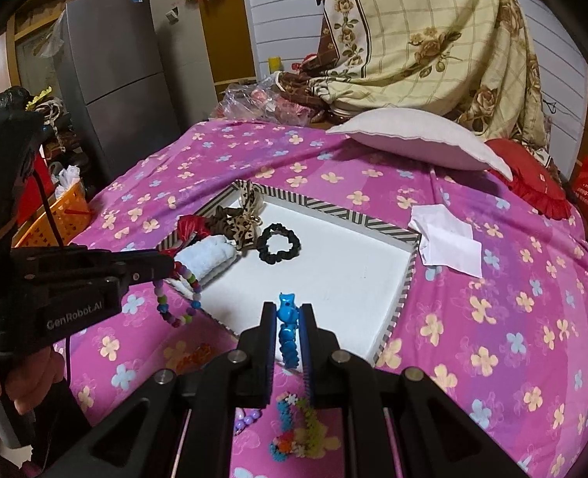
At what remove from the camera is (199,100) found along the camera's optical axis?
1.434 m

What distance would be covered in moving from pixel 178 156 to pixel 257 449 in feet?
2.473

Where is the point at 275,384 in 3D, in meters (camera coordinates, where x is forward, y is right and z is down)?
(0.212, -0.018, 0.150)

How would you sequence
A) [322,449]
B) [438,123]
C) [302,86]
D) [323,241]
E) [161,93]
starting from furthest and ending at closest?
1. [161,93]
2. [302,86]
3. [438,123]
4. [323,241]
5. [322,449]

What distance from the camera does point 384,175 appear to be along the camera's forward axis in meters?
0.482

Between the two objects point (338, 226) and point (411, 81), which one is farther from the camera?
point (411, 81)

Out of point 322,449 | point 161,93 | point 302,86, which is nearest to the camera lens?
point 322,449

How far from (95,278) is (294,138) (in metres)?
0.643

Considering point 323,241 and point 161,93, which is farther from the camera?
point 161,93

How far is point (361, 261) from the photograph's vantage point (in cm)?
31.7

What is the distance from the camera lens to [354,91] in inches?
28.48

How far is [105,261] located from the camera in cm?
12.7

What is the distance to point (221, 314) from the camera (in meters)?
0.275

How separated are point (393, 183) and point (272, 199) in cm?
25.4

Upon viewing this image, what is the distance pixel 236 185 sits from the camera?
1.425 ft

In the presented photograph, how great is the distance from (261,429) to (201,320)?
154mm

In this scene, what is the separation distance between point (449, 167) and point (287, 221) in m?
0.418

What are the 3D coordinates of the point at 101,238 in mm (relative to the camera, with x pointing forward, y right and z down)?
(409, -434, -7)

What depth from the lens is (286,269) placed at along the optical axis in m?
0.320

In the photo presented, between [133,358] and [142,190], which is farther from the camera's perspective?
[142,190]

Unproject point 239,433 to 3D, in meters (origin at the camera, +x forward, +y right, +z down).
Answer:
(0.173, -0.052, 0.193)

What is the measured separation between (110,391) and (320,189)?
1.602 ft

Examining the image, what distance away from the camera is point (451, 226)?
0.337 meters
